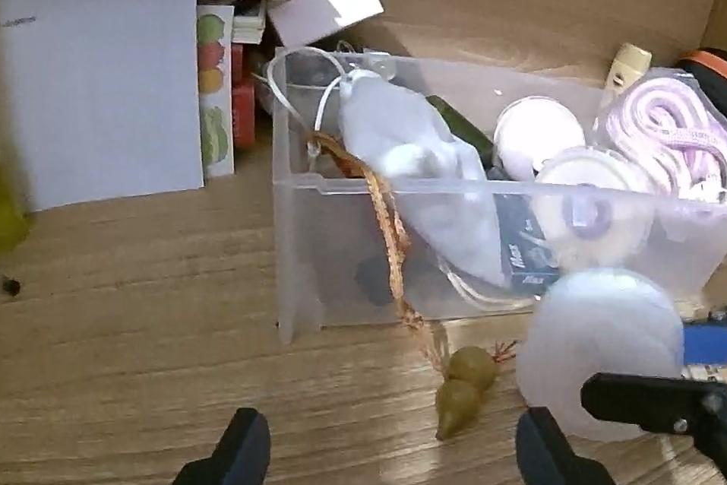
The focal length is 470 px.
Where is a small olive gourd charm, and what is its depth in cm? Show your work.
Pixel: (463, 391)
Edge pixels: (441, 384), (482, 405)
Apparent span = √((482 - 441)² + (405 - 384)²) = 46 px
True span ≈ 1.8 cm
Depth = focal length · true span / apparent span = 470 · 1.8 / 46 = 18.4 cm
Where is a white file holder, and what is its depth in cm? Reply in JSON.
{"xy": [91, 56], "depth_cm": 18.7}
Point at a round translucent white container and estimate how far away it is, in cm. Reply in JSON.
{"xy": [600, 353], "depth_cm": 15.5}
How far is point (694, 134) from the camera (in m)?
0.223
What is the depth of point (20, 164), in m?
0.206
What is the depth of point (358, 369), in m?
0.188
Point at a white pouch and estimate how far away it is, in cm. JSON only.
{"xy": [433, 168], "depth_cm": 15.5}
